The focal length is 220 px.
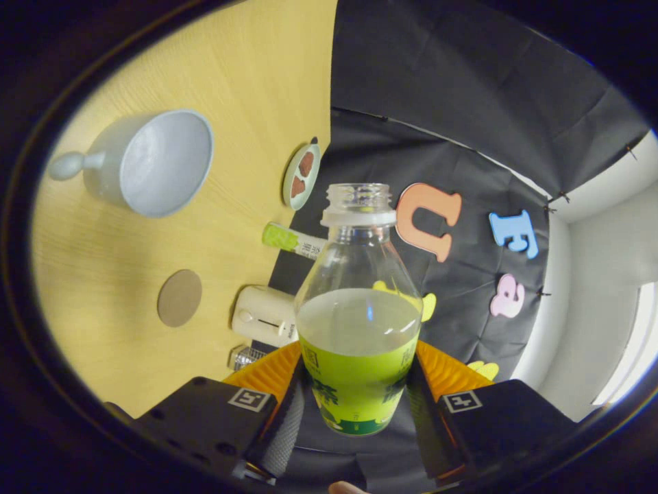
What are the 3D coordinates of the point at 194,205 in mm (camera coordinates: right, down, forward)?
(-222, -76, 303)

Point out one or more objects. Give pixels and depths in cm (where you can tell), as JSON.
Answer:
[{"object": "uncapped clear bottle", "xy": [358, 322]}, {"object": "small dish", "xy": [300, 177], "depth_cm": 65.5}, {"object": "green-capped tube", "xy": [292, 240], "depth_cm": 51.6}, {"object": "pale blue cup", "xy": [153, 161]}, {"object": "round brown coaster", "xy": [179, 298], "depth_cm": 31.3}, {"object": "wooden table", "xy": [122, 288]}]

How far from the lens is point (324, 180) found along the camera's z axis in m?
0.780

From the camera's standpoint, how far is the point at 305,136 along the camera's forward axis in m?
0.613

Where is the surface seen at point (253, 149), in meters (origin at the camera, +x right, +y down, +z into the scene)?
(-0.168, -0.233, 0.406)

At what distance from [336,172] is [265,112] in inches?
17.66

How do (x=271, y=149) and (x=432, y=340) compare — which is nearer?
(x=271, y=149)

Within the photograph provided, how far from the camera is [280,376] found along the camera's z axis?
0.321ft

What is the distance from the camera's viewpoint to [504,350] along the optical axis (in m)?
0.726

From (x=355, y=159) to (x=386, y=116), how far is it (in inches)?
11.85

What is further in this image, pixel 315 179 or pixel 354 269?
pixel 315 179

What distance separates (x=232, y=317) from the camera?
1.799 ft

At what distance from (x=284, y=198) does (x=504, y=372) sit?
4.700ft

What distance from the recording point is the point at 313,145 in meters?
0.607

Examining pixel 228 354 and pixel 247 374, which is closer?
pixel 247 374

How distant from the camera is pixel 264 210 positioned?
58.5 cm

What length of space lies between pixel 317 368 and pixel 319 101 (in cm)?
77.0

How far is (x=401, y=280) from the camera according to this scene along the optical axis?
9.9cm
